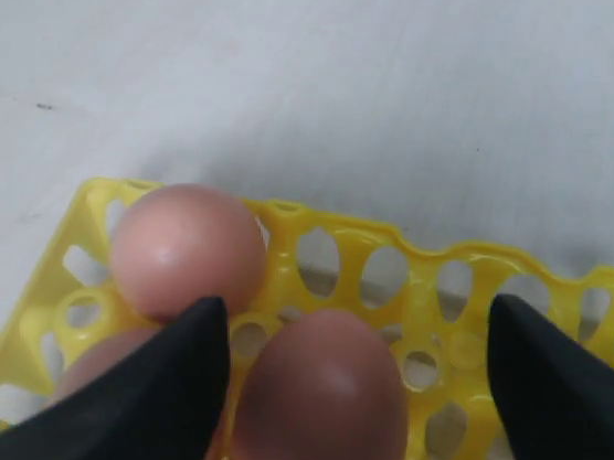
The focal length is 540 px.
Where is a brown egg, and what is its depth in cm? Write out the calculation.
Pixel: (188, 242)
Edge pixels: (111, 259), (263, 242)
Apparent size = √((263 - 111)² + (259 - 242)²) = 153 px
True size ≈ 4.1 cm
Distance = focal length · true size / apparent size = 540 · 4.1 / 153 = 14.5 cm
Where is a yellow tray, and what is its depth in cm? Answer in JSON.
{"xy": [431, 341], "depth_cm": 17.6}
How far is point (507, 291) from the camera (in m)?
0.197
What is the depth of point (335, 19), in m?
0.299
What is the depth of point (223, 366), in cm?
11.5
